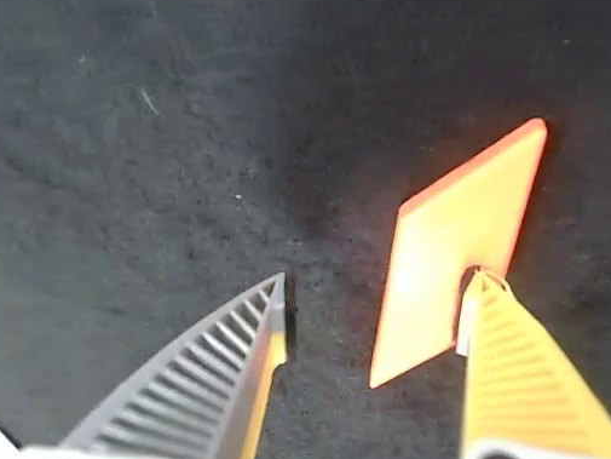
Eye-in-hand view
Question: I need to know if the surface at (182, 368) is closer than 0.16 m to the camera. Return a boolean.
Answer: True

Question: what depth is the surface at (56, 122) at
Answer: 0.143 m.

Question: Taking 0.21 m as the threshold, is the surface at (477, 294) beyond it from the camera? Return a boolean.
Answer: False

